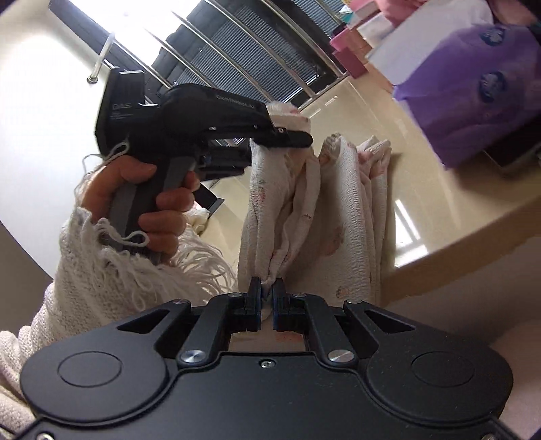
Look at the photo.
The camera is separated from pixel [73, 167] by 71 cm.
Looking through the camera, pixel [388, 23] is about 19 cm away.
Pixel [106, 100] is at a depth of 16 cm.
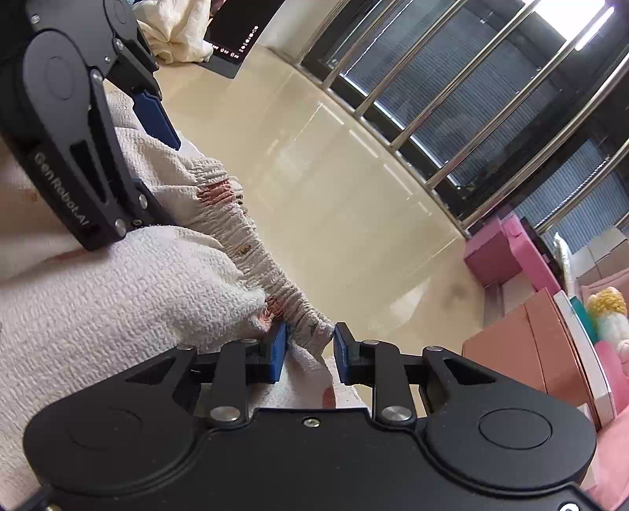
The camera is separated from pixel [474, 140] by 55 cm.
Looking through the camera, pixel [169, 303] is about 10 cm away.
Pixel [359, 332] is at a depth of 22 cm.
